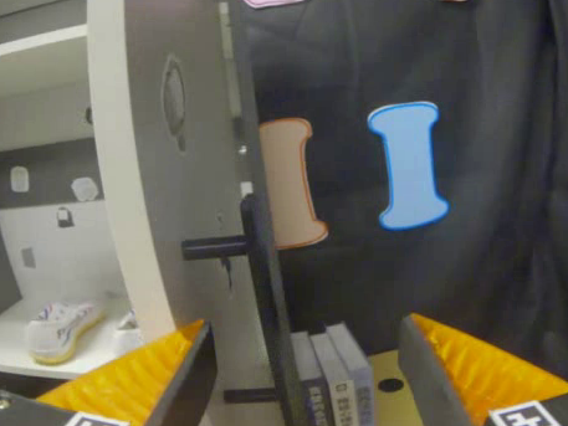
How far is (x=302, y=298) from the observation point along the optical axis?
102.2cm

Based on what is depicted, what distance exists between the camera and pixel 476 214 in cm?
89.9

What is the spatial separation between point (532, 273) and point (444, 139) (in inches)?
19.88

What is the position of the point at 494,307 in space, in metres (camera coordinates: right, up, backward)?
(0.582, -0.321, -0.985)

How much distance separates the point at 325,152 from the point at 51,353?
74.0 cm

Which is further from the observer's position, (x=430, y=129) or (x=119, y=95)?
(x=430, y=129)

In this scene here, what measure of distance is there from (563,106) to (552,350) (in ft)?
2.513

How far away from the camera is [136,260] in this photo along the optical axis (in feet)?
0.462

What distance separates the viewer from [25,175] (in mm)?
588

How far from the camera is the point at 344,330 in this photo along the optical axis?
0.793 metres

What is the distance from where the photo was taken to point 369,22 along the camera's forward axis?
2.724 ft

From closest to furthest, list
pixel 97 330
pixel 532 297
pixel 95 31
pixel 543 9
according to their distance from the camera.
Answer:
pixel 95 31, pixel 97 330, pixel 543 9, pixel 532 297

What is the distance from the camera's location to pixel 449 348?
4.64 inches

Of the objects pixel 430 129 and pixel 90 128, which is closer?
pixel 90 128

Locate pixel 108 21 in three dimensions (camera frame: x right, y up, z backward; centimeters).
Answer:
(-6.6, 7.7, -11.9)

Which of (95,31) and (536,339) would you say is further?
(536,339)

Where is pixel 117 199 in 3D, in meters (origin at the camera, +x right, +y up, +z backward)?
(-0.060, 0.004, -0.135)

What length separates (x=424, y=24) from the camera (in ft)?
2.653

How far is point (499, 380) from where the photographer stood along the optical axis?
0.310 feet

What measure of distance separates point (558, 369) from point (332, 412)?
717mm

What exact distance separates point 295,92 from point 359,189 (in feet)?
0.997

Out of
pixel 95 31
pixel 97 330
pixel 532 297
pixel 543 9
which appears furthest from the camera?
pixel 532 297

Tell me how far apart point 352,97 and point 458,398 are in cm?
87.9
